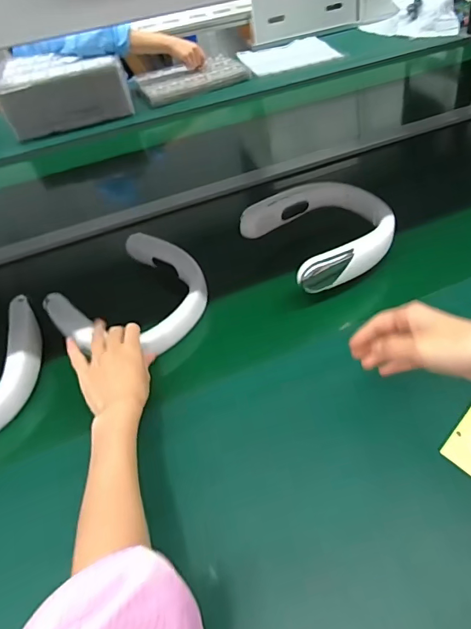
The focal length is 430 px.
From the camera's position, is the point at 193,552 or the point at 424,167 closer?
the point at 193,552

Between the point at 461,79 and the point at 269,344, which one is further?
the point at 461,79

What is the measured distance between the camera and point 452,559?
0.393 metres

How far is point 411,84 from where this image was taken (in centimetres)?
205.1

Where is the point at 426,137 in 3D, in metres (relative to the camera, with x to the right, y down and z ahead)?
(0.825, -0.762, 1.682)

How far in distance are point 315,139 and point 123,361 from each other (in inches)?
58.92

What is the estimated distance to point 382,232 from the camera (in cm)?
60.5

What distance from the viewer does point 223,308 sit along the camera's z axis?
648mm

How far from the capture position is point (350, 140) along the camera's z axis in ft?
5.507

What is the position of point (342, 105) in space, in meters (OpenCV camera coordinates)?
(0.438, -0.862, 1.608)

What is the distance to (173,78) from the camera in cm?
126.7

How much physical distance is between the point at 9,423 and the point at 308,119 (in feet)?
5.011

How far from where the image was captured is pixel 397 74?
5.184 ft

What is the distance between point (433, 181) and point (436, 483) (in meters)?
1.682

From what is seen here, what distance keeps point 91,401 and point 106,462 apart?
3.82 inches

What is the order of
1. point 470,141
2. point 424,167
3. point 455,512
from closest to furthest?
1. point 455,512
2. point 470,141
3. point 424,167

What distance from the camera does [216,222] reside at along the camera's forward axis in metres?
1.141

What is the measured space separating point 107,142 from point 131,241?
0.656m

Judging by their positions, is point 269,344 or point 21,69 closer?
point 269,344

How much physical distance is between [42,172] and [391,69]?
1359 millimetres

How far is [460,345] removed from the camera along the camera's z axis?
1.084 ft

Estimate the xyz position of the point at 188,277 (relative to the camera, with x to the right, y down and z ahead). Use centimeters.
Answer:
(-6.7, -5.9, 63.8)

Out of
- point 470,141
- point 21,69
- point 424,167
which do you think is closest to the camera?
point 21,69
